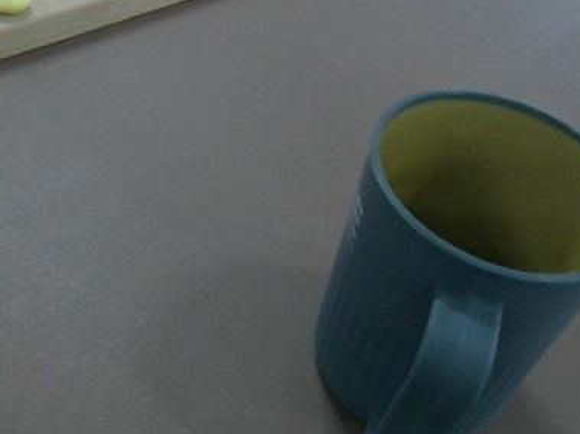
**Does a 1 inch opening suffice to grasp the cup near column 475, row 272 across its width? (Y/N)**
N.

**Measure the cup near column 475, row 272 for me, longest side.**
Around 4.8 inches.

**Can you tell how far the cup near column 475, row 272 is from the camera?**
Around 7.1 inches.

